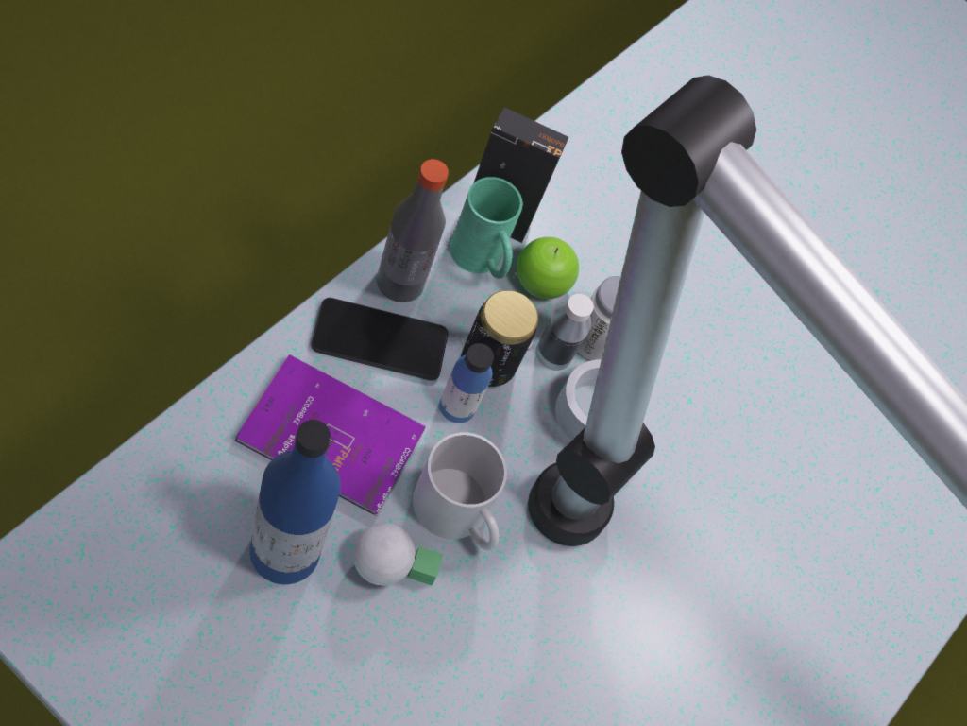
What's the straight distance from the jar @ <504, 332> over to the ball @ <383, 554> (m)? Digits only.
0.28

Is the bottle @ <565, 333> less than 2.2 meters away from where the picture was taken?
Yes

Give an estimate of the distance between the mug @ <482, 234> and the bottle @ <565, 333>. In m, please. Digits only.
0.16

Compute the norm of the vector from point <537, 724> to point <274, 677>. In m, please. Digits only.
0.28

